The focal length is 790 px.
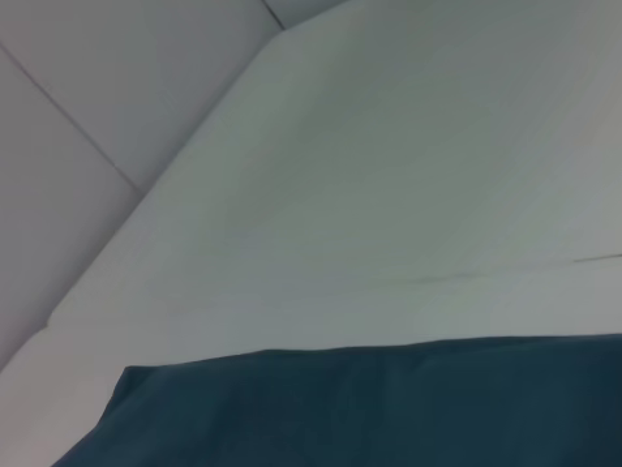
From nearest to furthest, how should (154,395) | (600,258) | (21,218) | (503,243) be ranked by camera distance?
1. (600,258)
2. (503,243)
3. (154,395)
4. (21,218)

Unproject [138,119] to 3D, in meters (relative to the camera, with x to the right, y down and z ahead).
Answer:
(-0.231, -0.154, 1.068)

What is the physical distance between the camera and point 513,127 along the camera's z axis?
595mm

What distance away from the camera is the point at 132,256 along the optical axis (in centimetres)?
90.8

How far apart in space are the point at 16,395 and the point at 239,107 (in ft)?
1.527

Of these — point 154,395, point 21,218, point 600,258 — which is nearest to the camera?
point 600,258

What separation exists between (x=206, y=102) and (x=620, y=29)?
671 millimetres

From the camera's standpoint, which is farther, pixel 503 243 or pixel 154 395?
pixel 154 395

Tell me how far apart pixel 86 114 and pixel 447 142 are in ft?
1.807

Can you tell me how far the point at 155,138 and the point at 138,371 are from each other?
1.600 feet

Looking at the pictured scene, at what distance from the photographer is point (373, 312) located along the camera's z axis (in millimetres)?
531

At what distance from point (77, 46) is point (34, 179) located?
0.600ft

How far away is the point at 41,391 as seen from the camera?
786mm

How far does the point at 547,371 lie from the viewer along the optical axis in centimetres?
39.7

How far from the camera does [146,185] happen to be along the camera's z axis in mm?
1069

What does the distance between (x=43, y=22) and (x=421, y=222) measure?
2.060ft

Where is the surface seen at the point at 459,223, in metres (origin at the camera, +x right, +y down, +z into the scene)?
(0.103, -0.007, 0.544)

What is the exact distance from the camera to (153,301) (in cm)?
77.7

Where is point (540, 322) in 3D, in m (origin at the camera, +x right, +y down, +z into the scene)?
(0.124, 0.048, 0.427)

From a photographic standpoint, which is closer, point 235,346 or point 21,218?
point 235,346

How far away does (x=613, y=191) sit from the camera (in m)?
0.469

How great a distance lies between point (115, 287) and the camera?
0.871 metres

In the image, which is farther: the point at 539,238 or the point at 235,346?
the point at 235,346
